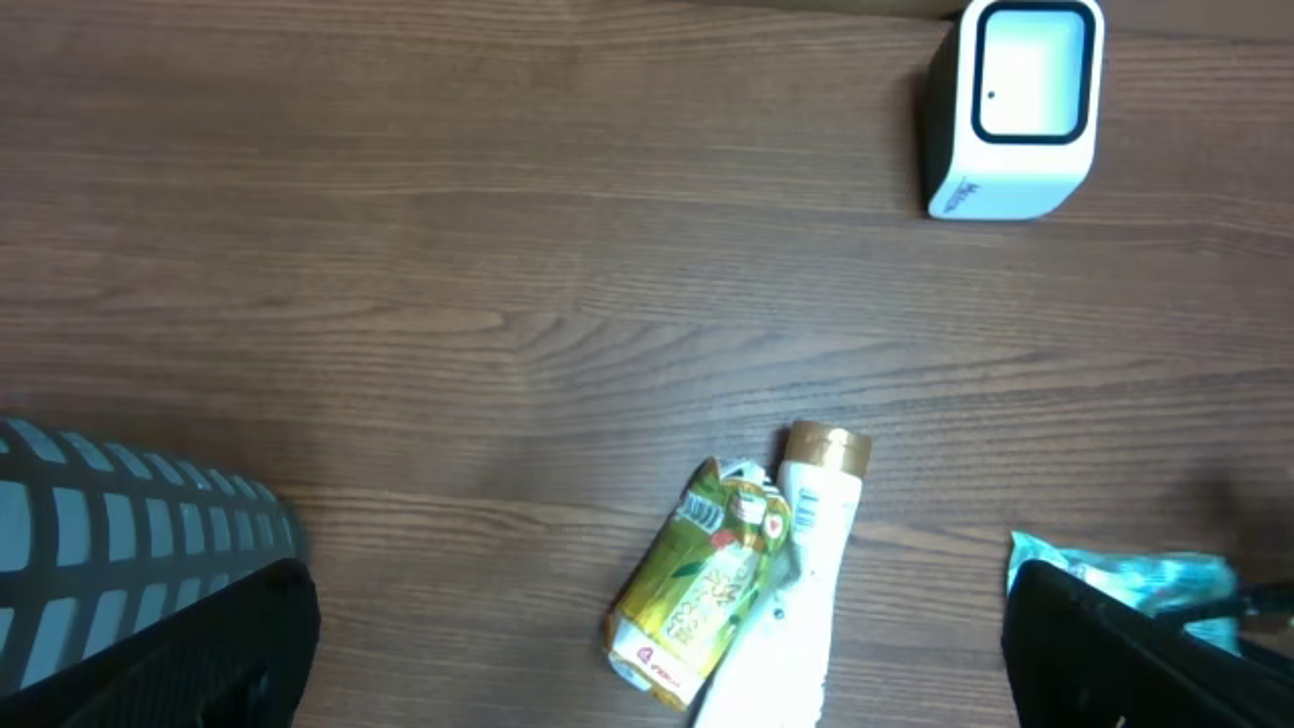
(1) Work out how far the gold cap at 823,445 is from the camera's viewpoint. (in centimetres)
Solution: The gold cap at 823,445 sits about 37.7 centimetres away.
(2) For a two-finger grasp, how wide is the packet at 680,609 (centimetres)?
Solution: Best guess: 6.5 centimetres.
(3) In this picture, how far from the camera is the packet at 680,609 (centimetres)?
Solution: It's roughly 36.0 centimetres from the lens.
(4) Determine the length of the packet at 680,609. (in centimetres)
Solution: Maybe 13.7 centimetres.
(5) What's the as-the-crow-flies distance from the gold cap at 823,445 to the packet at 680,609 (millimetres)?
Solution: ~122 millimetres
